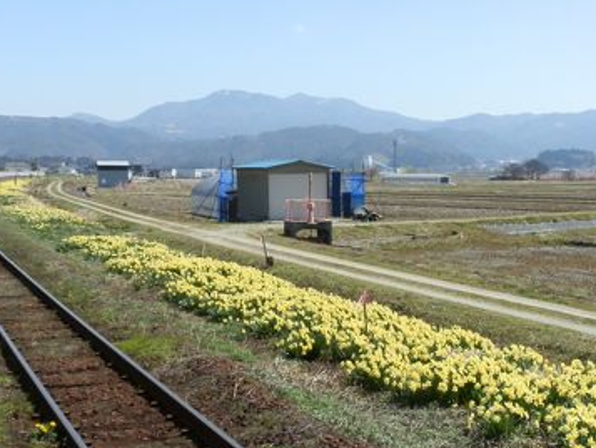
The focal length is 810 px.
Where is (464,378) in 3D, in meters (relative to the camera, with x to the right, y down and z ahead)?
(2.34, 2.17, 11.20)

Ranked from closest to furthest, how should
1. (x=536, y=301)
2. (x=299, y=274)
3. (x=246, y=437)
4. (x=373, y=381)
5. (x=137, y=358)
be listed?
(x=246, y=437) → (x=373, y=381) → (x=137, y=358) → (x=536, y=301) → (x=299, y=274)

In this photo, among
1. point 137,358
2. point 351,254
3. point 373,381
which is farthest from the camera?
point 351,254

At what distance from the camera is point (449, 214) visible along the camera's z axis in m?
56.4

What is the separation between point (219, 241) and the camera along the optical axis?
34973mm

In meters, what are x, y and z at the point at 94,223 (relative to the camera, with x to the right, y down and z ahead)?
(-11.05, 0.00, 46.09)

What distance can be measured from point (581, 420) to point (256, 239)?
2744cm

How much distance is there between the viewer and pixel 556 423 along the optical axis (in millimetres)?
9707

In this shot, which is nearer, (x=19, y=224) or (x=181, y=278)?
(x=181, y=278)

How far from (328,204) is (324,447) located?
32178 millimetres

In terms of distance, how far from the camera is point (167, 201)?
7728 centimetres

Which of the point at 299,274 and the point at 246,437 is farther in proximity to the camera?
the point at 299,274

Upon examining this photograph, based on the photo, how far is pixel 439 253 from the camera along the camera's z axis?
1361 inches

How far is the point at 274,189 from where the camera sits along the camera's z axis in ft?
148

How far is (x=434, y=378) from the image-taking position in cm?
1147

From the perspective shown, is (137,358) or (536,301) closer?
(137,358)

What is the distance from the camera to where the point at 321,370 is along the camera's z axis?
531 inches

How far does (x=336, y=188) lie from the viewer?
47.6 metres

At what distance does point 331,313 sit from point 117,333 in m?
4.38

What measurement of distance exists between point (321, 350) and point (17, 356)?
5013 millimetres

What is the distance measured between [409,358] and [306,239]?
78.6ft

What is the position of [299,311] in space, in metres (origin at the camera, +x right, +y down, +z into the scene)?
(0.04, 1.75, 16.21)

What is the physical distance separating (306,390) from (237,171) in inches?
1356
